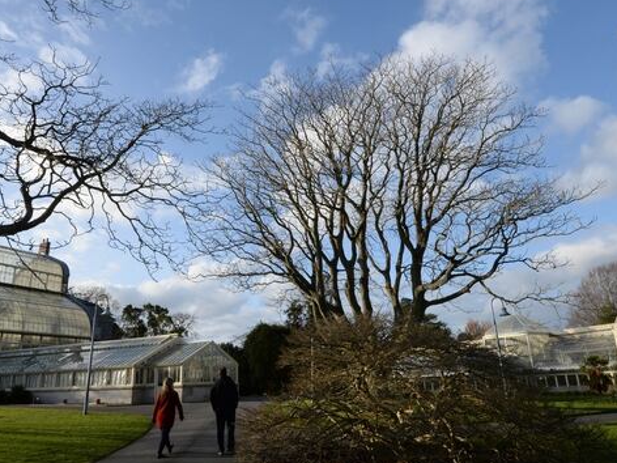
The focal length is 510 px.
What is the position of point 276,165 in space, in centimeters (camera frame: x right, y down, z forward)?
(-115, -236, 1821)

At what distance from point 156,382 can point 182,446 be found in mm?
24510

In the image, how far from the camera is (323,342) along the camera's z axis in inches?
324

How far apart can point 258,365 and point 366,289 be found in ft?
85.7

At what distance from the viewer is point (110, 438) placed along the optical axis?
1359 centimetres

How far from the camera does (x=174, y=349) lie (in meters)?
38.0

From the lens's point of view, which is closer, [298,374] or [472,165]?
[298,374]

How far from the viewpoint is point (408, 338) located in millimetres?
7633

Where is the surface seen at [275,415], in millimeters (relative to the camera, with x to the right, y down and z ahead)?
(-515, 2777, 7912)

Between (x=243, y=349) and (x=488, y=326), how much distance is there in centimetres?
3618

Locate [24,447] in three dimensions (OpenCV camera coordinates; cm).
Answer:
(-628, 476, 1131)

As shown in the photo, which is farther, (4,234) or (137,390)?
(137,390)

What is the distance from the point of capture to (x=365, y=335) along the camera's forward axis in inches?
312

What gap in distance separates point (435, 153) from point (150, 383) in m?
27.0

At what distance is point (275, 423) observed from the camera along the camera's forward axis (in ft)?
25.6

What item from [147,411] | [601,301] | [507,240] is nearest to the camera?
[507,240]

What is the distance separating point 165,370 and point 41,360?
515 inches

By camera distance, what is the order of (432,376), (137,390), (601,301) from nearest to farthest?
(432,376)
(137,390)
(601,301)

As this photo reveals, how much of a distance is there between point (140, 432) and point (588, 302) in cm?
4876

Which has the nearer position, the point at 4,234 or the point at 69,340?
the point at 4,234

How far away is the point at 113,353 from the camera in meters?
38.6

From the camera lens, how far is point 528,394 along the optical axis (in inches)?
273

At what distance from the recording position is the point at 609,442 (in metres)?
7.15
